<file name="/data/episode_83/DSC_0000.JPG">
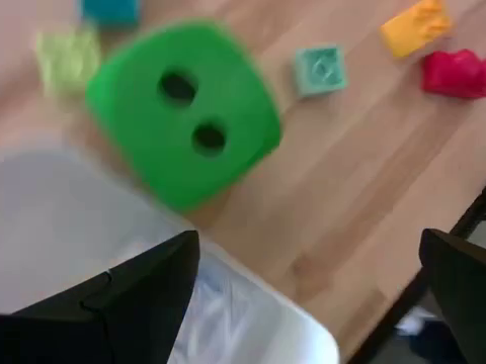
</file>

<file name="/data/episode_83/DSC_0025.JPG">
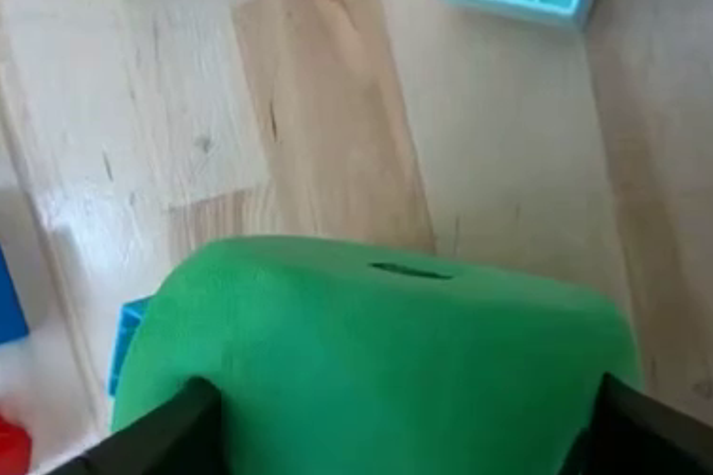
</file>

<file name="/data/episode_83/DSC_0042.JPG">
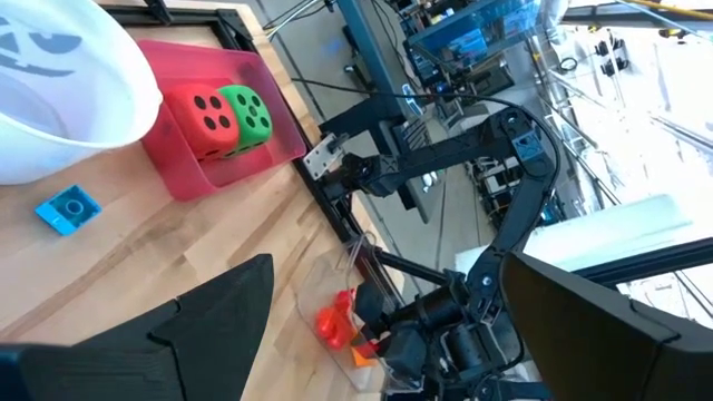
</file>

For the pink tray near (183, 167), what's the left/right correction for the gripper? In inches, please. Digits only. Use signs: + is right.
-8.3

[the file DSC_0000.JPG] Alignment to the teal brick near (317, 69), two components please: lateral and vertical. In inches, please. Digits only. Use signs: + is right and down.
(0.6, -2.1)

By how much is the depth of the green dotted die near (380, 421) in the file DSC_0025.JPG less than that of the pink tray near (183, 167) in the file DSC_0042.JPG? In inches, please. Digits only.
13.1

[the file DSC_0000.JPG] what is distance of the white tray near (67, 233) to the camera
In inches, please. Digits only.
8.2

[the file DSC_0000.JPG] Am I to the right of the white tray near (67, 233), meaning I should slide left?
yep

